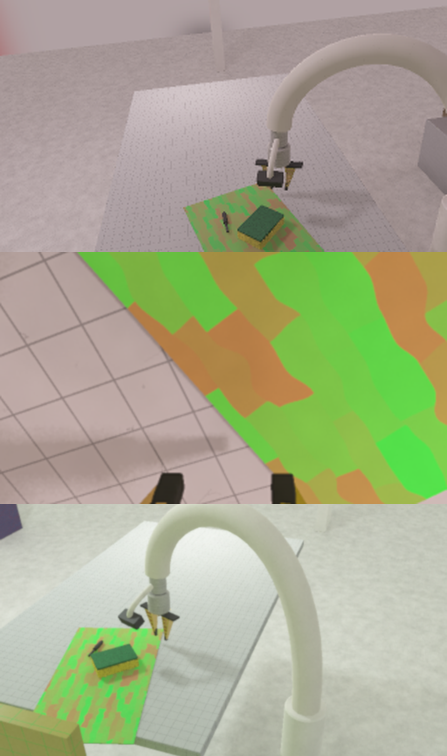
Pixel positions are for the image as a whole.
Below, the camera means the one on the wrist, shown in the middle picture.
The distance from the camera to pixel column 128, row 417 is 12.4 cm.
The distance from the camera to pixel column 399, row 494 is 12.6 cm.
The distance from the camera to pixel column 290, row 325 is 9.9 cm.
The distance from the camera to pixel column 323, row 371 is 10.5 cm.
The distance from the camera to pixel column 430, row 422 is 11.0 cm.
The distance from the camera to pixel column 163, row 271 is 9.6 cm.
